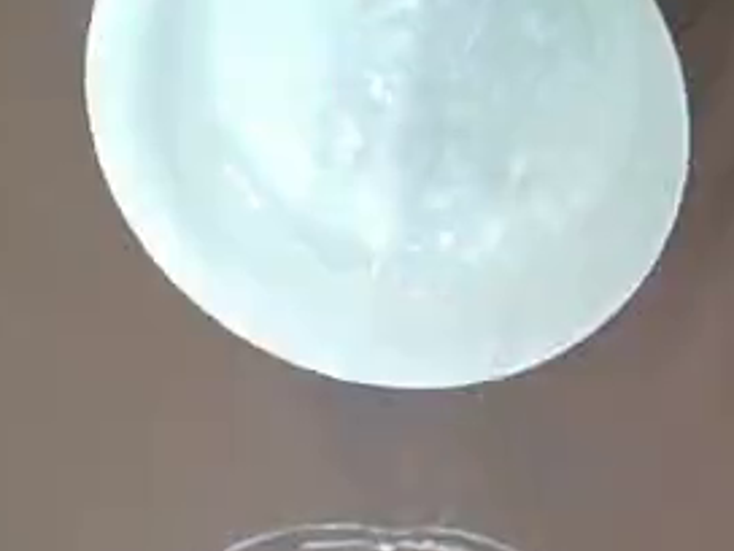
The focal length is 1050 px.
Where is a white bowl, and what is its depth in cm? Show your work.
Pixel: (389, 87)
Edges: (87, 105), (684, 105)
Size in pixels = 684 - 87 = 597 px
Physical size ≈ 11.8 cm
Distance from the camera = focal length * physical size / size in pixels = 1050 * 11.8 / 597 = 20.8 cm
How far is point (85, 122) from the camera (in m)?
0.259
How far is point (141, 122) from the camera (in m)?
0.217
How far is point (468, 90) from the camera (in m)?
0.209
